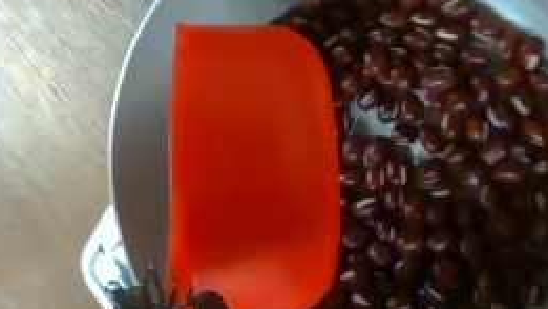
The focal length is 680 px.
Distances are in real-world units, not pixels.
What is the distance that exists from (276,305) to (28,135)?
0.238 m

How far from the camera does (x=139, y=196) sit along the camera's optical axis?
18.4 cm

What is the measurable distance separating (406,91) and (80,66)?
169 mm

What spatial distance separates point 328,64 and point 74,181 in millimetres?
164

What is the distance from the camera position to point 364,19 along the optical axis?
0.181m

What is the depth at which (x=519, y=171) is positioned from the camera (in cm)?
16.8

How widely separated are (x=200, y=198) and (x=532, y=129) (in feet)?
0.306

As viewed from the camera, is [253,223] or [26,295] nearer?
[253,223]

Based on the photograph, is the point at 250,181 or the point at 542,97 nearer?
the point at 250,181

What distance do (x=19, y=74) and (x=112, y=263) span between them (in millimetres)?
108

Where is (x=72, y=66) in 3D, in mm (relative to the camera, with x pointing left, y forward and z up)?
(91, 298, 40)

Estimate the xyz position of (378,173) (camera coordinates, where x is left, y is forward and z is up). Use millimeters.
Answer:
(-26, 182, -4)

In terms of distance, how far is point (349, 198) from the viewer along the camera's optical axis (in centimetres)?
18.5

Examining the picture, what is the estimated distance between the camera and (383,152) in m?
0.181

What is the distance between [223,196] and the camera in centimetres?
10.7

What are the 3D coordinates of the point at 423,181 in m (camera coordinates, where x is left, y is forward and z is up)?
(-0.037, 0.179, -0.006)

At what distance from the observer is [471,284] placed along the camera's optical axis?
6.96 inches

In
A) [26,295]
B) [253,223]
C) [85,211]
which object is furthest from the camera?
[26,295]

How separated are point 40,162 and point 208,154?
0.751 feet

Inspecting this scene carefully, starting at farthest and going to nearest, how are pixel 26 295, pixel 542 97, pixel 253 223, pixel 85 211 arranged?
1. pixel 26 295
2. pixel 85 211
3. pixel 542 97
4. pixel 253 223

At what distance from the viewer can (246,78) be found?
0.374ft

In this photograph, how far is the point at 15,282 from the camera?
33.1cm

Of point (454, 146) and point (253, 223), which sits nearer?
point (253, 223)
